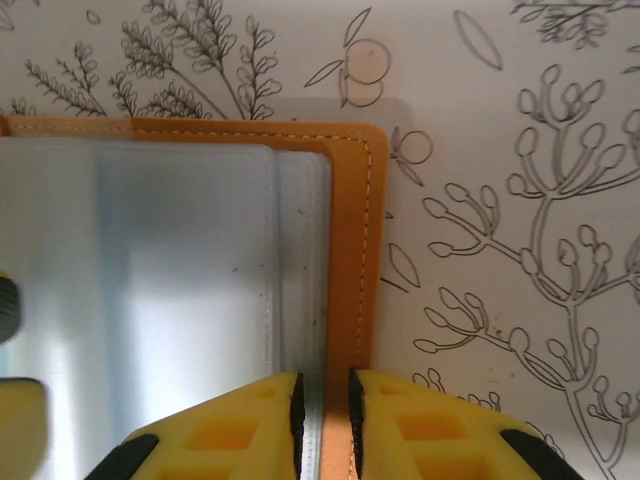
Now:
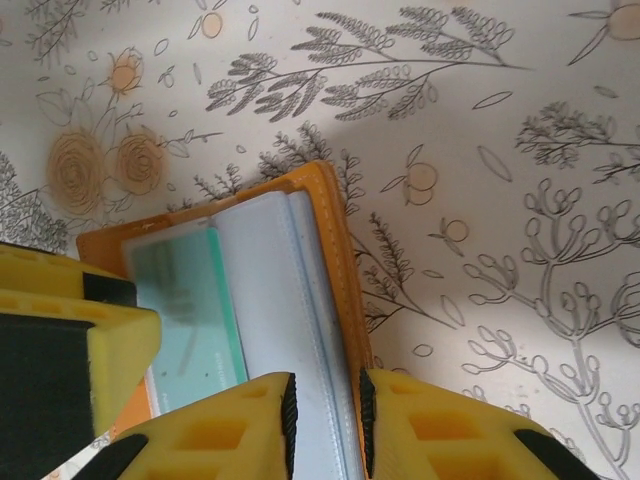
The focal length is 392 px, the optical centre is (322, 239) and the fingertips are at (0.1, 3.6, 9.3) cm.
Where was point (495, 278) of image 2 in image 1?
[467, 219]
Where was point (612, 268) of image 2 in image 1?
[634, 204]
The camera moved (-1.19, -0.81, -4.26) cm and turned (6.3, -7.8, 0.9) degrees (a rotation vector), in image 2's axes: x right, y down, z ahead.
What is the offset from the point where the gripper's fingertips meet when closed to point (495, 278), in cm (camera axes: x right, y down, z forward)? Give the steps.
In image 1: (467, 219)
Lens distortion: small
Corrected for the turn = (467, 219) rotated by (-6.3, 7.8, -0.9) degrees = (531, 259)
Parallax in x = 531 - 495 = 36 px
Pixels from centre = 531 - 322 = 209 px
Depth = (focal length * move right - pixels from centre * move ahead) / parallax = (392 * (-1.19) - 209 * (-4.26)) / 36 = (-466.48 - (-890.34)) / 36 = 423.86 / 36 = 11.8 cm
Right of the camera = (x - centre x) * depth / focal length = (495 - 322) * 11.8 / 392 = 5.2 cm
Down from the camera = (y - centre y) * depth / focal length = (278 - 239) * 11.8 / 392 = 1.2 cm
From the fingertips = (right, down, depth) - fingertips = (5.2, 1.2, 11.8) - (0.1, 3.6, 9.3) = (5.1, -2.4, 2.5) cm
Between the fingers? no
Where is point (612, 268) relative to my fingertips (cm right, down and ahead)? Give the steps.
In image 1: (634, 204)
Lens distortion: small
Corrected for the turn = (634, 204) rotated by (-6.3, 7.8, -0.9) degrees = (730, 240)
Parallax in x = 730 - 612 = 118 px
Pixels from centre = 730 - 322 = 408 px
Depth = (focal length * move right - pixels from centre * move ahead) / parallax = (392 * (-1.19) - 408 * (-4.26)) / 118 = (-466.48 - (-1738.08)) / 118 = 1271.6 / 118 = 10.8 cm
Right of the camera = (x - centre x) * depth / focal length = (612 - 322) * 10.8 / 392 = 8.0 cm
Down from the camera = (y - centre y) * depth / focal length = (268 - 239) * 10.8 / 392 = 0.8 cm
From the fingertips = (right, down, depth) - fingertips = (8.0, 0.8, 10.8) - (0.1, 3.6, 9.3) = (7.9, -2.8, 1.5) cm
Between the fingers? no
